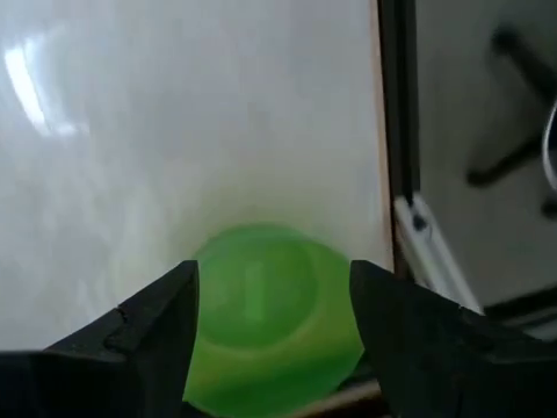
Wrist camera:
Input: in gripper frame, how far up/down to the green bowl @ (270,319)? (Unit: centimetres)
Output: 13.3 centimetres down.
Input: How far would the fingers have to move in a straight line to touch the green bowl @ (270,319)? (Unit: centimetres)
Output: 21.3 centimetres.
